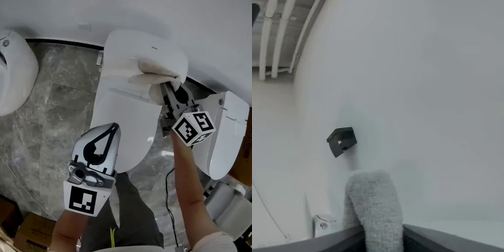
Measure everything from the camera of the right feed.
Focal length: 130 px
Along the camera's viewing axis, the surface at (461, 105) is 40.8 cm out.
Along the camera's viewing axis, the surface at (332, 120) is 109.6 cm out.
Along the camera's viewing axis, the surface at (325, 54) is 118.9 cm out.
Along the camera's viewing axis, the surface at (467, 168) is 38.4 cm out.
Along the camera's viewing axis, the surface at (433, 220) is 46.2 cm out.
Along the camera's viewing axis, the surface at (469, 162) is 38.0 cm out.
